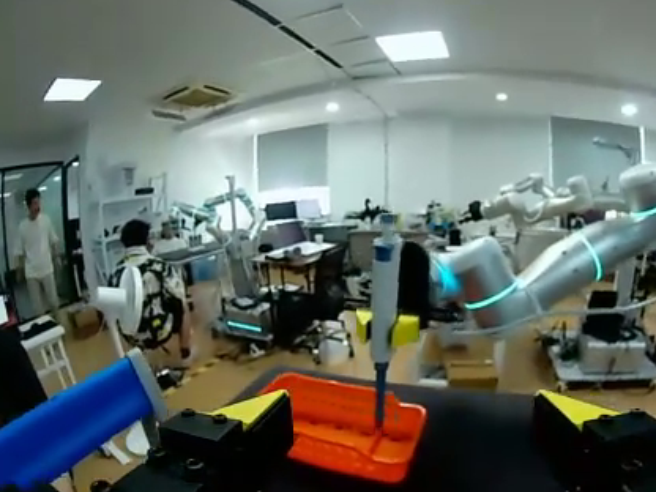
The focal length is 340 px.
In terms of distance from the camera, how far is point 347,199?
5569 millimetres

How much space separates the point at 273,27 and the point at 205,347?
8.960 ft

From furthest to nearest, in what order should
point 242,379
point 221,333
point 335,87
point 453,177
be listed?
1. point 453,177
2. point 335,87
3. point 221,333
4. point 242,379

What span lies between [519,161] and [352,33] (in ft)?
10.670

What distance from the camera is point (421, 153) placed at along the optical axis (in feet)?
16.118

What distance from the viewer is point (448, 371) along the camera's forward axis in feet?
5.160

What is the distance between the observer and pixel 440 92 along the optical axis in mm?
3705

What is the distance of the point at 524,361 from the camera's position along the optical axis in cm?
201.0

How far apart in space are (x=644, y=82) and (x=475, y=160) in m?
2.776

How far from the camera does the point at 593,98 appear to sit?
281.4 cm

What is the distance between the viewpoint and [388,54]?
2838 mm

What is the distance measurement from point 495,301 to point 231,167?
20.481 ft

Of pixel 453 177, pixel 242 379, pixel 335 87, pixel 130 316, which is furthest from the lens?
pixel 453 177

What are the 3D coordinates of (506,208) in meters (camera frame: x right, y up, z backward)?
(0.896, 0.204, -1.521)

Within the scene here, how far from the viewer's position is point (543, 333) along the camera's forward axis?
2179 millimetres

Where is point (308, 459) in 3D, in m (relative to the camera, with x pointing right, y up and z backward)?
(-0.052, -0.350, -0.479)

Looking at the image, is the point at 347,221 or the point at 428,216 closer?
the point at 428,216

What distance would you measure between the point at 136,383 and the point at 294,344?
2454mm

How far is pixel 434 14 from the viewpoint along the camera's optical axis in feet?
6.716

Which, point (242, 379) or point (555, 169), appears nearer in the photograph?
point (242, 379)

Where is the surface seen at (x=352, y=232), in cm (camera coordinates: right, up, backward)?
(31.1, 17.0, -429.3)

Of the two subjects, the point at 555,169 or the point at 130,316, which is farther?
the point at 555,169

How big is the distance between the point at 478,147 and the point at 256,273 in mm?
3634
